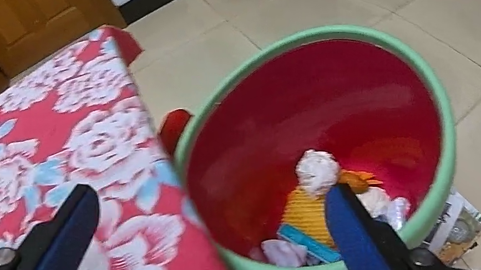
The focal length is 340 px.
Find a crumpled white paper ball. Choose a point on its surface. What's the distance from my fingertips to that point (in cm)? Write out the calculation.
Where the fingertips would meet: at (213, 191), depth ≈ 12.9 cm
Crumpled white paper ball: at (318, 170), depth ≈ 41.2 cm
Forward = object depth - fingertip depth = 41.2 - 12.9 = 28.3 cm
Right of the fingertips ≈ 13.6 cm
Down from the fingertips ≈ 5.6 cm
Distance = √(forward² + right² + down²) = √(28.3² + 13.6² + 5.6²) = 31.9 cm
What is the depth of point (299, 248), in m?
0.376
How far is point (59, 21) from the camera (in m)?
1.874
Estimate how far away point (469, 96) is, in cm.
76.0
